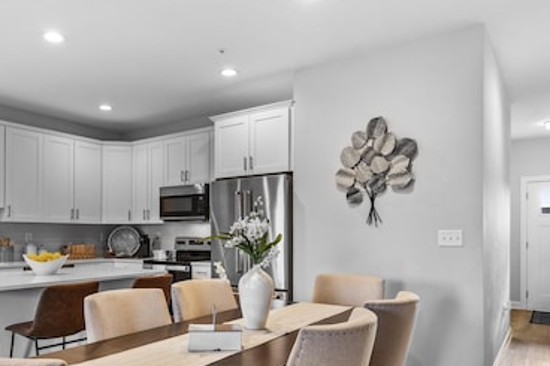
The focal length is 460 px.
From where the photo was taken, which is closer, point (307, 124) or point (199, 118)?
point (307, 124)

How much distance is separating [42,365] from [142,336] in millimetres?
1059

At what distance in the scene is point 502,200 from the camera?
15.3 ft

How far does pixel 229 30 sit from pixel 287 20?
43 cm

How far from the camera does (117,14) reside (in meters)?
3.07

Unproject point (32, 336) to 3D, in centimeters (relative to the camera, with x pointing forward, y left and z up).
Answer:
(266, 151, -95)

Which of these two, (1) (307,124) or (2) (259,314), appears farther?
(1) (307,124)

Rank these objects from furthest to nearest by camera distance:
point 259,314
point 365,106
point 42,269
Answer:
1. point 365,106
2. point 42,269
3. point 259,314

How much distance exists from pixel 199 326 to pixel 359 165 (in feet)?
7.29

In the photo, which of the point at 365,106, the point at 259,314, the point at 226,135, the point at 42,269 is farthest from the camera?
the point at 226,135

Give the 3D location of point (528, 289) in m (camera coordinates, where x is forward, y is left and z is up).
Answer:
(6.96, -3.69, -1.58)

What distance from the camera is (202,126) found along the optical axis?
5.82 m

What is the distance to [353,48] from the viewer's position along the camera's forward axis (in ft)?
12.3

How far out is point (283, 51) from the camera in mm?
3781

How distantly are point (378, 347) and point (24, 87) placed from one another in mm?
4220

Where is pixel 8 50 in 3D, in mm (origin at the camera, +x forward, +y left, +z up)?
(3567, 2107, 1042)

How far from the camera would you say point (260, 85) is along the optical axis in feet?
15.2

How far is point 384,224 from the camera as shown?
363 centimetres

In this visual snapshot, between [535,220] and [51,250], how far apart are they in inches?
266

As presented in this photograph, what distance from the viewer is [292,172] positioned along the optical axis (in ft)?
13.7

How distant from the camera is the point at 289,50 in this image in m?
3.76

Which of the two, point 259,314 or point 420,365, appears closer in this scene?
point 259,314

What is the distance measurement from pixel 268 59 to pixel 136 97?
5.72 feet
